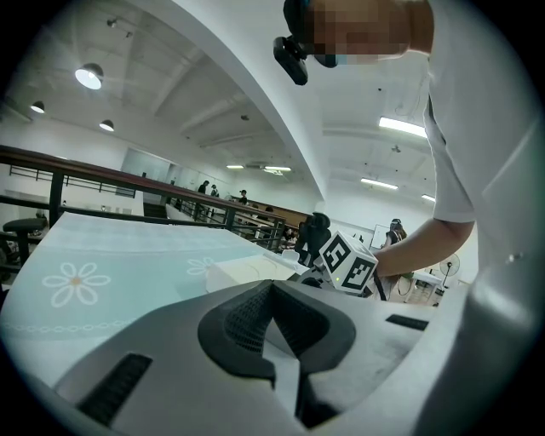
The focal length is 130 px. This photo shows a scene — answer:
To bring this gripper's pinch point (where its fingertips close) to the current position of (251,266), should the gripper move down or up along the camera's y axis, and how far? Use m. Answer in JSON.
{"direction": "down", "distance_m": 0.093}

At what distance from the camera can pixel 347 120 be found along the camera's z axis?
2443 mm

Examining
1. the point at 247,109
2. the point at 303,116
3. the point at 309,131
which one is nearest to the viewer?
the point at 303,116

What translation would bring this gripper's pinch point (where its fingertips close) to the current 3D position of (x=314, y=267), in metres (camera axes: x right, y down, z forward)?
(0.088, 0.061, 0.161)

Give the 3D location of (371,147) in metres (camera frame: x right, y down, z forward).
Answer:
(2.823, -1.980, 2.845)

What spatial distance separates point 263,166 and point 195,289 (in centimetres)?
588.8

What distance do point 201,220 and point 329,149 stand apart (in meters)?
4.883

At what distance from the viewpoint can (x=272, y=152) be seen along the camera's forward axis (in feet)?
16.520

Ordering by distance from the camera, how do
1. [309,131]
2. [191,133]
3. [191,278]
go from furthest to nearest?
1. [191,133]
2. [309,131]
3. [191,278]

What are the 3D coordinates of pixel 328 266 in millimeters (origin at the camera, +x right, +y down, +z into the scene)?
(97, 85, 205)

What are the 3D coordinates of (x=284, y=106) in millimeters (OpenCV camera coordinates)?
(168, -1473, 1396)

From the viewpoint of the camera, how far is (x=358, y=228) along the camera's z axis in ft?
15.690

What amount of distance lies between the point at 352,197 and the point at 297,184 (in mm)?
2507

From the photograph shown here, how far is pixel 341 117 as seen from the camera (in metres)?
2.410

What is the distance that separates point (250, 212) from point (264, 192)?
4858 mm

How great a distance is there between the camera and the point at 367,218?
4.591 m

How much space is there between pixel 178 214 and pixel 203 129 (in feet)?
11.658

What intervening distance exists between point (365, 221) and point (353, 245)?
5.787 metres

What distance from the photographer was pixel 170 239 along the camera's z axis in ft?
1.598

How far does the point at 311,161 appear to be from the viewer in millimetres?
2705

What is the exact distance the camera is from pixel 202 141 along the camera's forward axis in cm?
530.7

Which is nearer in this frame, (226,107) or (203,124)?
(226,107)

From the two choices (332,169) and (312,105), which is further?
(332,169)

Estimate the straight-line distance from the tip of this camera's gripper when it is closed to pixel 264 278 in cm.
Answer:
23.9

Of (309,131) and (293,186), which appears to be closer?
(309,131)

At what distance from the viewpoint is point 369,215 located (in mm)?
4560

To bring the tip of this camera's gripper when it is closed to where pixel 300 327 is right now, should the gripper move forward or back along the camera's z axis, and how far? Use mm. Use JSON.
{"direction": "back", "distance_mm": 38}
